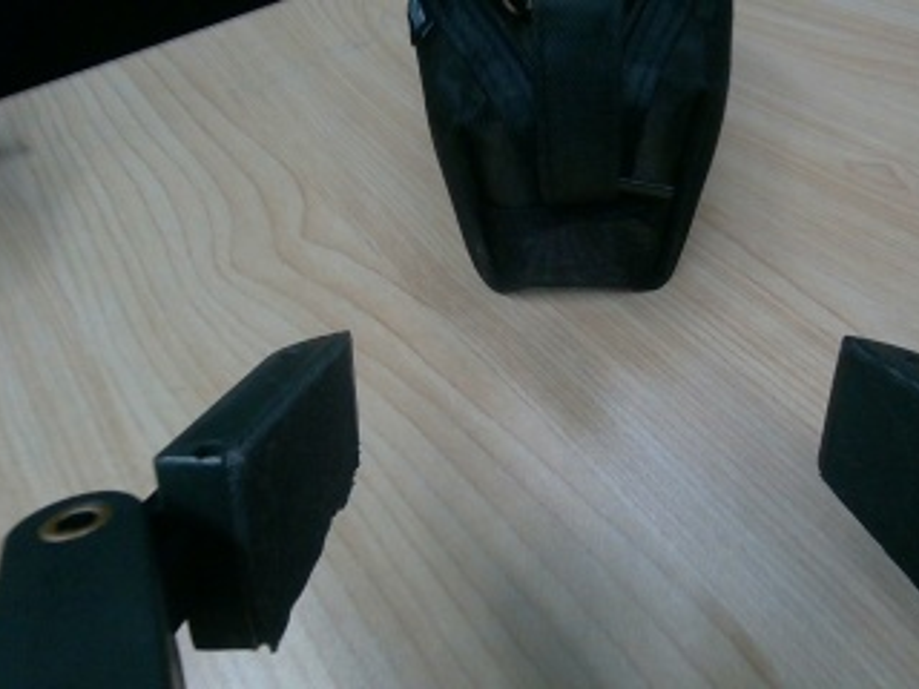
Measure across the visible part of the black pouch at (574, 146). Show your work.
Actual size: about 7.0 cm
Edges: (435, 146), (716, 146)
Size in pixels = 716 - 435 = 281 px
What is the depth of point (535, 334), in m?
0.178
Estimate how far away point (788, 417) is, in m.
0.154
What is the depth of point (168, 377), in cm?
17.8
